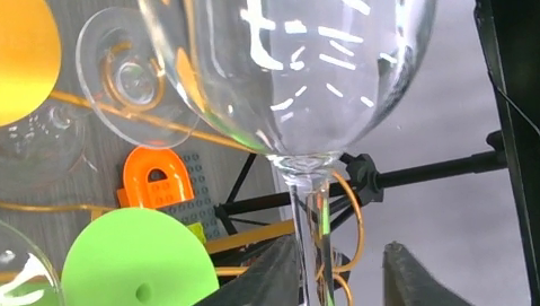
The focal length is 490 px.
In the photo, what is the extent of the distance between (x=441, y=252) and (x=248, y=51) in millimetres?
673

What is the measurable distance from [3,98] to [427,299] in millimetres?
177

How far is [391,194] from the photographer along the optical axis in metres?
0.747

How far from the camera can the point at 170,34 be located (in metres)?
0.109

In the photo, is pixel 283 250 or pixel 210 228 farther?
pixel 210 228

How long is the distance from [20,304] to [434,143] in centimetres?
62.5

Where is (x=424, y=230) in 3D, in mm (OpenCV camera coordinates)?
(237, 119, 715)

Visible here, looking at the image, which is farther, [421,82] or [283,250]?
[421,82]

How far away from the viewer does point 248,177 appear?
0.802 m

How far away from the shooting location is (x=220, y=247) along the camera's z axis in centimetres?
61.3

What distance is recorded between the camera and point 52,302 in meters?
0.187

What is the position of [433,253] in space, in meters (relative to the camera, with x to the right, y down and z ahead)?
(0.249, 0.152, 0.706)

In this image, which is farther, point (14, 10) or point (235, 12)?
point (14, 10)

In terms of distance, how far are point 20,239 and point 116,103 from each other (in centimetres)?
8.0

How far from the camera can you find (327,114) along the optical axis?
10.9cm

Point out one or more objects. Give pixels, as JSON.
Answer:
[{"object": "stem", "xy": [317, 259]}]

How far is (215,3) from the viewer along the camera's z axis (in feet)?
0.326

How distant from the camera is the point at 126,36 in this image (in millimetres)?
252
